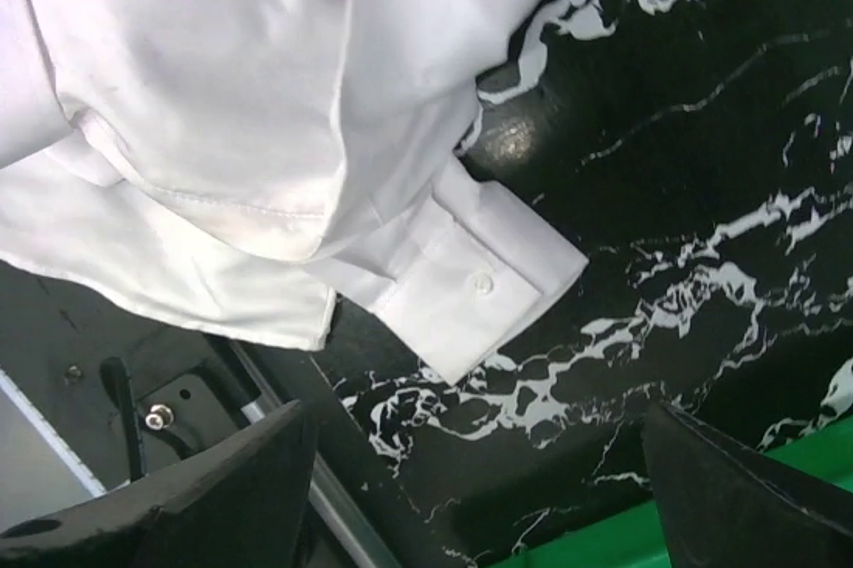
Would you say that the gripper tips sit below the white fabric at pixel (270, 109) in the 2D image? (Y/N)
Y
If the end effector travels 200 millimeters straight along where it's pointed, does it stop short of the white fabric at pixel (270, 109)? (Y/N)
N
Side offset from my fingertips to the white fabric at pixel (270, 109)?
79 millimeters left
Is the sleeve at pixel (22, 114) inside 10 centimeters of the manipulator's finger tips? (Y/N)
N
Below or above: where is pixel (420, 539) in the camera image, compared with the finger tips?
below
